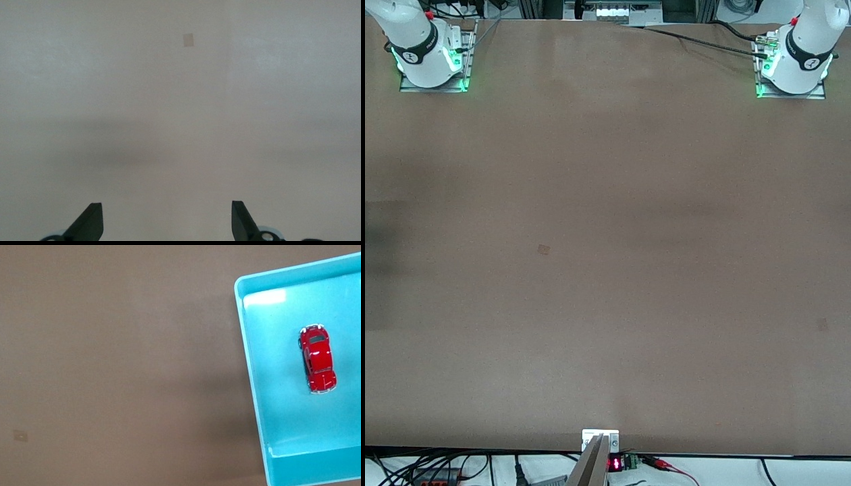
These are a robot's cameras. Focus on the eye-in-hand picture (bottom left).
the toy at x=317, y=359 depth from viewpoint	47.3 cm
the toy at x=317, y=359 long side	11.1 cm
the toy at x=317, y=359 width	4.2 cm
